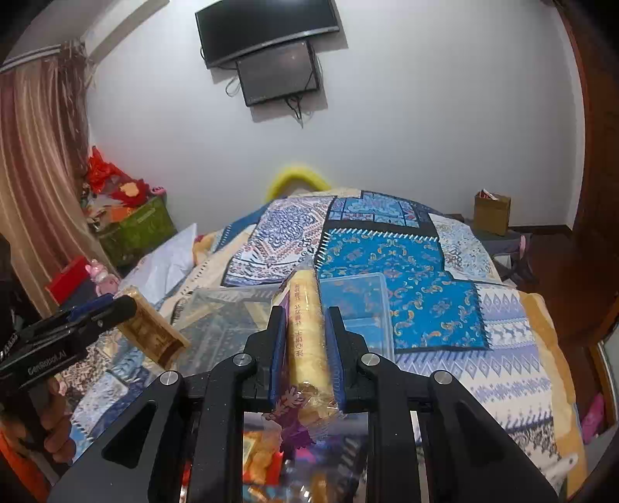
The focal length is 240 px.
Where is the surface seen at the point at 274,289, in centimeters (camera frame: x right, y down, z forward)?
(-4.6, 5.4, 38.4)

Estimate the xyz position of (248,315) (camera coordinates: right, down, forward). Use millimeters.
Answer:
(-85, 92, 361)

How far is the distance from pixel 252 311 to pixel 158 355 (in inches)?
7.99

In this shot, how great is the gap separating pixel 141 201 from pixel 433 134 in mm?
1847

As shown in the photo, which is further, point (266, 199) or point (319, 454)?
point (266, 199)

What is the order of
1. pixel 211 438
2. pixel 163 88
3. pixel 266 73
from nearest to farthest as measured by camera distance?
pixel 211 438
pixel 266 73
pixel 163 88

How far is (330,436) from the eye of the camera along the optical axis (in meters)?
0.18

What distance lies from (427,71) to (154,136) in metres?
1.71

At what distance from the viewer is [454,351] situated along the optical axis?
22.0cm

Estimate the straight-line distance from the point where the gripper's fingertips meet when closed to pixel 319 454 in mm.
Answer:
155

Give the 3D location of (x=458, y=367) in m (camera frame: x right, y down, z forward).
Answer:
(0.171, 0.122, 0.201)

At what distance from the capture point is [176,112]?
1.15 metres

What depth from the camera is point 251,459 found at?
144mm

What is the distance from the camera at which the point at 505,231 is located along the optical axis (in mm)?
872

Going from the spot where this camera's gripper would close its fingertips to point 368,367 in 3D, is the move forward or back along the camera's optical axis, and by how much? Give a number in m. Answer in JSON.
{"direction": "back", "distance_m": 0.057}

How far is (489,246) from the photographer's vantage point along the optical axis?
89.8 centimetres

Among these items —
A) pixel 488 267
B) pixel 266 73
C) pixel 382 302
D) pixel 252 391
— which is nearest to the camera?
pixel 252 391

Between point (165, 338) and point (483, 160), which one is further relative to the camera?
point (483, 160)

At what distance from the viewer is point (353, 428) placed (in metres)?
0.18

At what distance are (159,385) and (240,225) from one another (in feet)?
2.16

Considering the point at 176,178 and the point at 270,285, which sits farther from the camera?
the point at 176,178

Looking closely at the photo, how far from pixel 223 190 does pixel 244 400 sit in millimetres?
1525

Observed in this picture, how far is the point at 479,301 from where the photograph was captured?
0.26m

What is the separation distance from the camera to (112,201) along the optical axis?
114.1 centimetres

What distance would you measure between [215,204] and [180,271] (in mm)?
808

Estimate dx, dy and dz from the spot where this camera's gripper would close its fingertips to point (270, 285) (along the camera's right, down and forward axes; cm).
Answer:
(-5.4, 1.1, 26.6)

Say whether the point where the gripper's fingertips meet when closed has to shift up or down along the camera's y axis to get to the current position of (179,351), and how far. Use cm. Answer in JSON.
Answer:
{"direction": "down", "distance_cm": 4.9}
